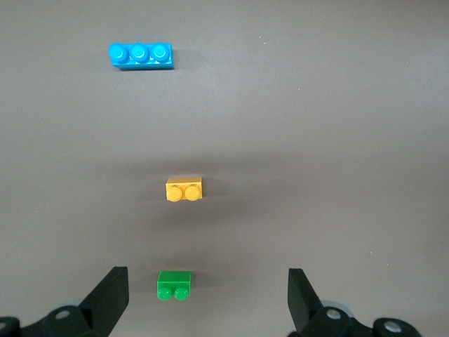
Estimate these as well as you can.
Input: Looking at this image, would you say the block @ [137, 56] sits more than 0.3 metres from the gripper's fingertips in a direct line?
Output: Yes.
Input: Please determine whether the green brick @ [173, 283] is within 0.6 metres of the gripper's fingertips in straight-line distance.
Output: Yes.
